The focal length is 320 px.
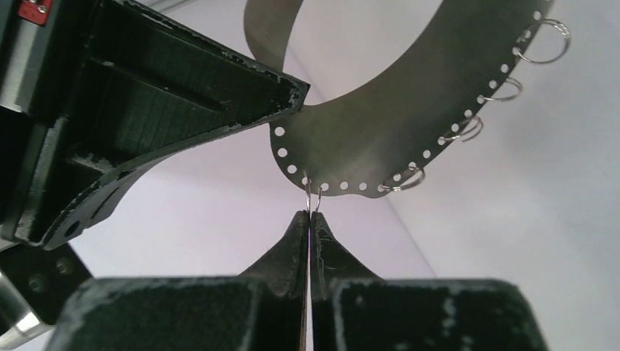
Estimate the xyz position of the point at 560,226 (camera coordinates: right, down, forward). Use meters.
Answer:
(0.257, 0.052, 0.323)

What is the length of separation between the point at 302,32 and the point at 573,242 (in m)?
0.615

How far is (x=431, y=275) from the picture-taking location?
0.716 meters

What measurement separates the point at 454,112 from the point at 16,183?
0.181 metres

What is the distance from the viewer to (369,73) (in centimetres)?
52.4

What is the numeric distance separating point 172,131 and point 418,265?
69.7 cm

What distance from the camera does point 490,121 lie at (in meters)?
0.339

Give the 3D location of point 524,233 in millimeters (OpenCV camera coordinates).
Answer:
(258, 70, 379)

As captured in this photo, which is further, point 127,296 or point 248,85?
point 248,85

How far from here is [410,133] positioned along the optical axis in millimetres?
153

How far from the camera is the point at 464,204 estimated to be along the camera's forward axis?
0.465 meters

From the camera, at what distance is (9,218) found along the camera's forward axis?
118mm

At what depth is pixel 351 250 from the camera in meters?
0.722

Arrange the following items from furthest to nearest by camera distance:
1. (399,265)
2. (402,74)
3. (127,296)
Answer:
(399,265), (402,74), (127,296)

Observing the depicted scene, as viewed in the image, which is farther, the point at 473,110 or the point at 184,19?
the point at 184,19

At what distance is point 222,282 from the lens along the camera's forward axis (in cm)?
3.4

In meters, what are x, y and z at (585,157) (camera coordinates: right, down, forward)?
(0.230, -0.015, 0.262)

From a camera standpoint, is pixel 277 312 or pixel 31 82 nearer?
pixel 277 312

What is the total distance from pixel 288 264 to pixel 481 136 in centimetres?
35.0

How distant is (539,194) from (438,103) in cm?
25.6

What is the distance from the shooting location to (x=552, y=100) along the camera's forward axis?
0.864ft

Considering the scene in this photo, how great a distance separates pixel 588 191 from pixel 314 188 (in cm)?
27.0

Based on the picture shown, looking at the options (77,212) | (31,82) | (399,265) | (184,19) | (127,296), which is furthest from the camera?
(184,19)
